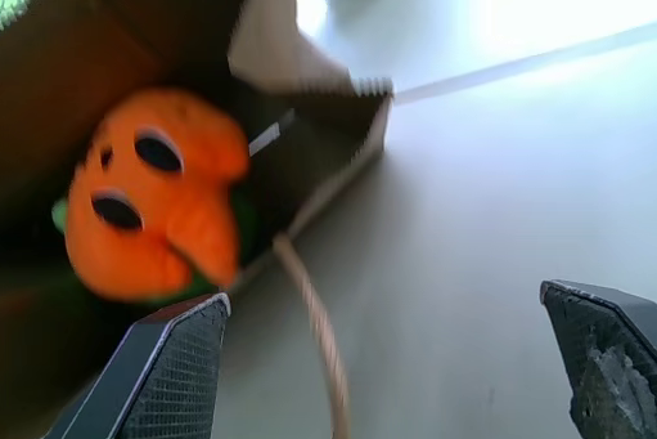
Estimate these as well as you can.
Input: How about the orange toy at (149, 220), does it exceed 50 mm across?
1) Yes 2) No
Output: 1)
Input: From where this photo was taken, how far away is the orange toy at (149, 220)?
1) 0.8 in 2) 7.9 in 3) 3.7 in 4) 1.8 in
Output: 2)
